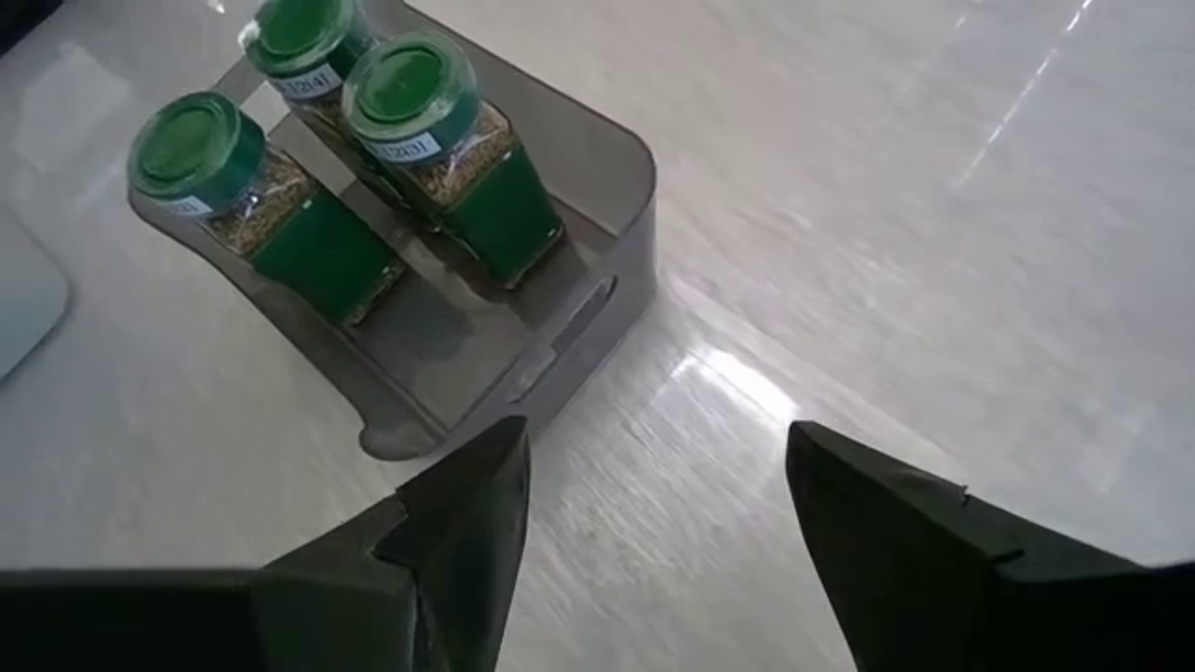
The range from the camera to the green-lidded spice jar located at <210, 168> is 205 millimetres.
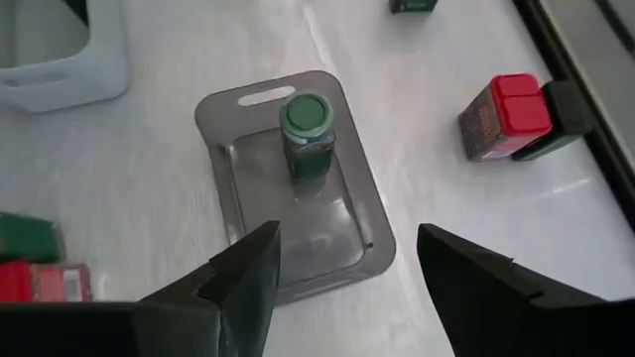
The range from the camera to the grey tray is 346 millimetres.
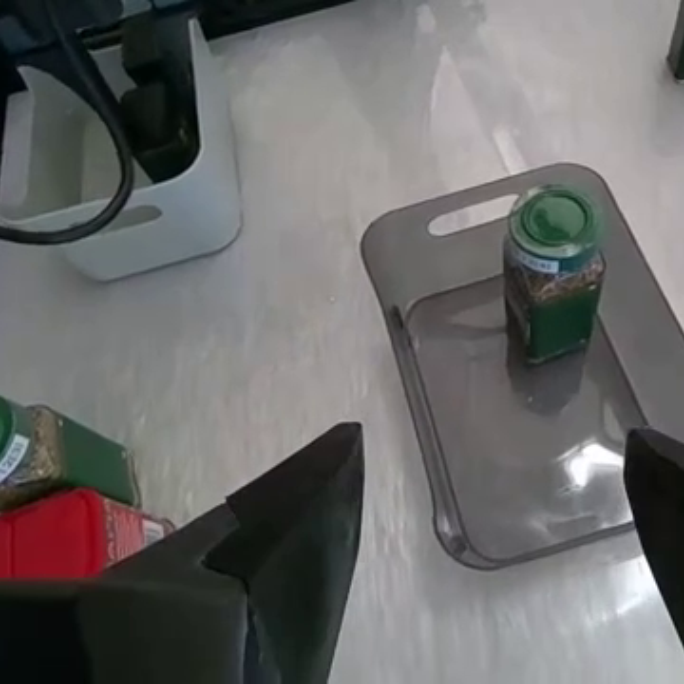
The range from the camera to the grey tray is 365 millimetres.
